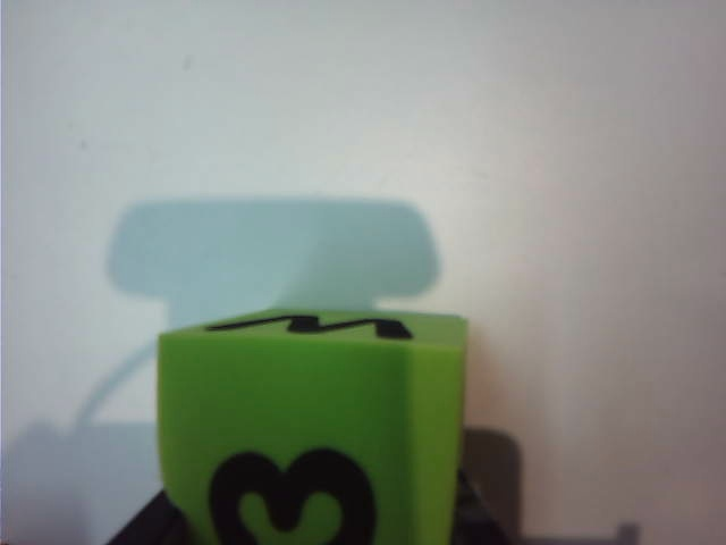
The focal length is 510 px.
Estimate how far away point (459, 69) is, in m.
0.125
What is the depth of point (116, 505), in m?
0.139
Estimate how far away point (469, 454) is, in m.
0.134
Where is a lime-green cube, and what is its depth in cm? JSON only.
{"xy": [311, 422], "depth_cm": 8.0}
